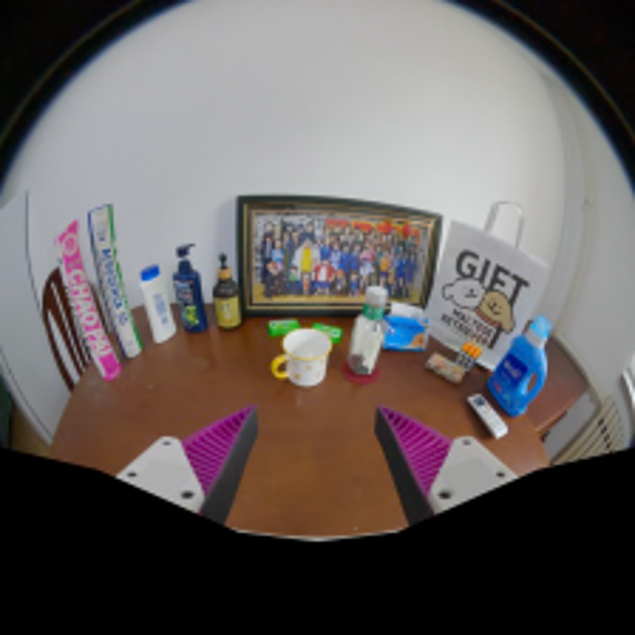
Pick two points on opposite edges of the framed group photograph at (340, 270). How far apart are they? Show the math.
Physical size ≈ 32.6 cm
Opposite edges: (340, 199), (340, 313)
Size in the image = 313 − 199 = 114 px
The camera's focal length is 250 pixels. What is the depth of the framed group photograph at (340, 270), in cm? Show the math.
Depth = focal length × physical size ÷ size in the image = 250 × 32.6 ÷ 114 = 71.5 cm
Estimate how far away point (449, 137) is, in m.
0.57
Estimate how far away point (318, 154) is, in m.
0.58
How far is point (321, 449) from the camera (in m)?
0.39
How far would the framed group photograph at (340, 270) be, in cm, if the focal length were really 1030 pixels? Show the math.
Depth = focal length × physical size ÷ size in the image = 1030 × 32.6 ÷ 114 = 294.5 cm
